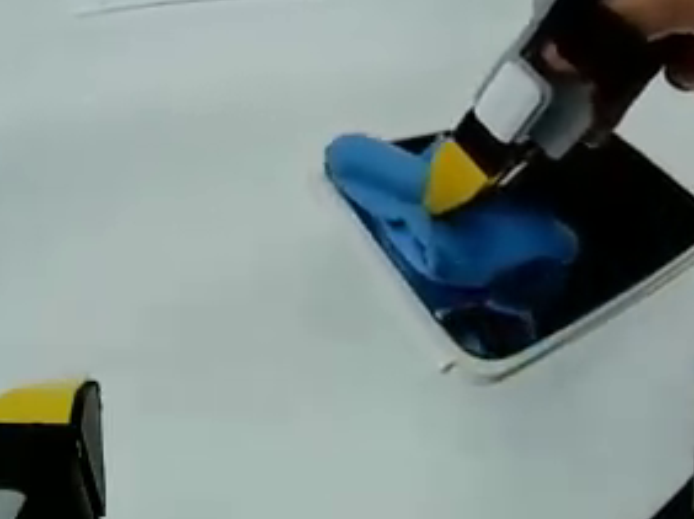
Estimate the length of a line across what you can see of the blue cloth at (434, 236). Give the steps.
Real size ≈ 13.9 cm
Opposite edges: (325, 170), (546, 304)
Size in the image = √((546 - 325)² + (304 - 170)²) = 258 px
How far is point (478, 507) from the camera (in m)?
0.166
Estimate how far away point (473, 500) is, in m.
0.168
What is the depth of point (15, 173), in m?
0.267
